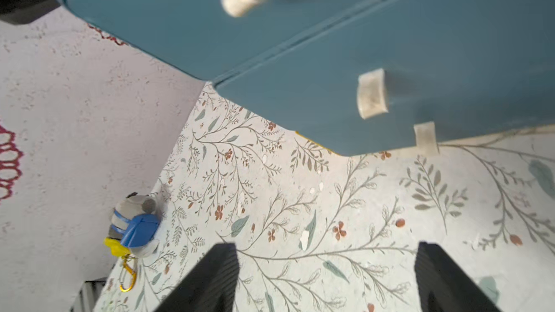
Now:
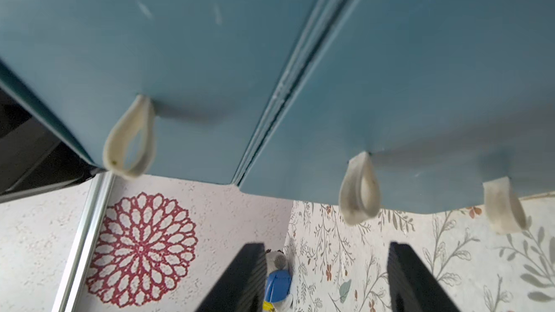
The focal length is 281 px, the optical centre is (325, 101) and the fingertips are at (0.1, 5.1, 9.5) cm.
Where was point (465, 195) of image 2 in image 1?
[395, 136]
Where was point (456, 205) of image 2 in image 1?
[375, 149]
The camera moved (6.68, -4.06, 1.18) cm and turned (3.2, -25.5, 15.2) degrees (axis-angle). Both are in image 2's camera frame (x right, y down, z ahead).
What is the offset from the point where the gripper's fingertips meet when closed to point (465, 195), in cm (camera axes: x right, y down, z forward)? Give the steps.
Match in image 1: (395, 136)
Lens distortion: small
Corrected for the turn = (395, 136) rotated by (-3.2, 25.5, -15.2) degrees = (568, 119)
Disparity in x = 568 - 465 = 103 px
Pixels from centre = 568 - 325 = 243 px
Depth = (focal length * move right - pixels from centre * move ahead) / disparity = (281 * 6.68 - 243 * 1.18) / 103 = (1877.08 - 286.74) / 103 = 1590.34 / 103 = 15.4 cm
Right of the camera ~ 7.7 cm
Down from the camera ~ 4.8 cm
From the fingertips = (right, down, depth) - fingertips = (7.7, 4.8, 15.4) - (0.1, 5.1, 9.5) = (7.6, -0.3, 5.9) cm
Would closing now pinch that exact spot? no
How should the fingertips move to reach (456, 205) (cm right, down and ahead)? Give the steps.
Match in image 1: (375, 149)
Lens distortion: small
Corrected for the turn = (375, 149) rotated by (-3.2, 25.5, -15.2) degrees = (543, 140)
Disparity in x = 543 - 456 = 87 px
Pixels from centre = 543 - 325 = 218 px
Depth = (focal length * move right - pixels from centre * move ahead) / disparity = (281 * 6.68 - 218 * 1.18) / 87 = (1877.08 - 257.24) / 87 = 1619.84 / 87 = 18.6 cm
Right of the camera ~ 8.7 cm
Down from the camera ~ 6.4 cm
From the fingertips = (right, down, depth) - fingertips = (8.7, 6.4, 18.6) - (0.1, 5.1, 9.5) = (8.6, 1.3, 9.1) cm
Would closing now pinch that exact spot? no
